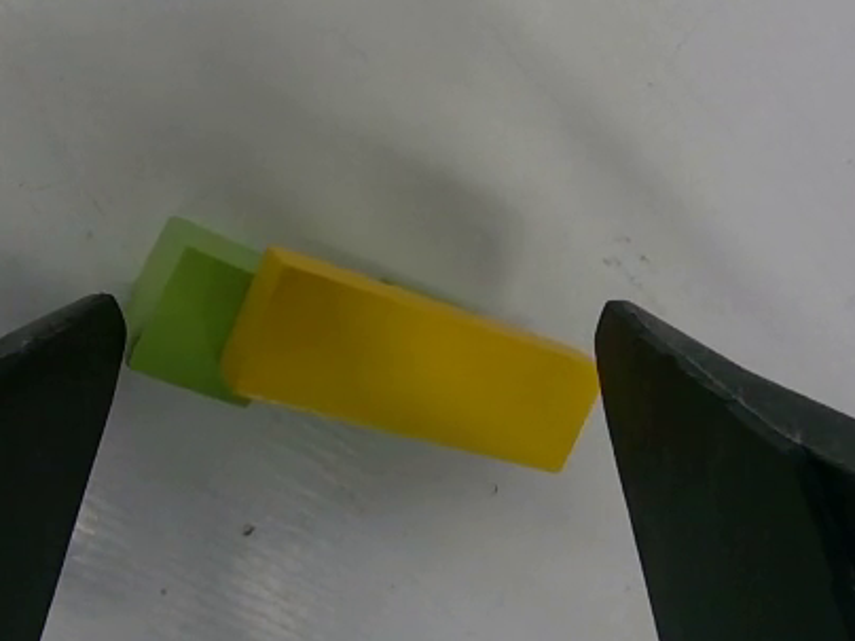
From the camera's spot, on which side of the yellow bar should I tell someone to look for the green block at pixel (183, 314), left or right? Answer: Left.
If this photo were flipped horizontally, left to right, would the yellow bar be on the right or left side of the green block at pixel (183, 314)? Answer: Left.
